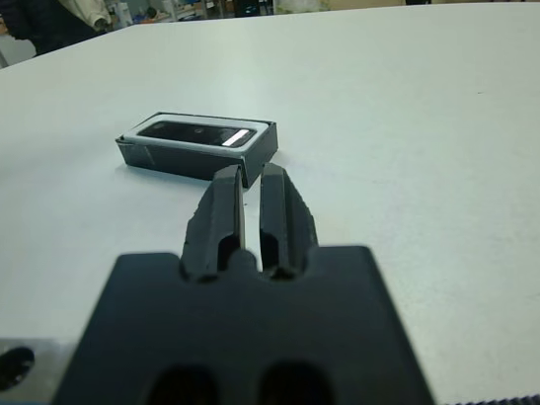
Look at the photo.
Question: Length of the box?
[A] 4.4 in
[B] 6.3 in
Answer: [A]

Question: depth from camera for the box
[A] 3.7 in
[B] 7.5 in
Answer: [B]

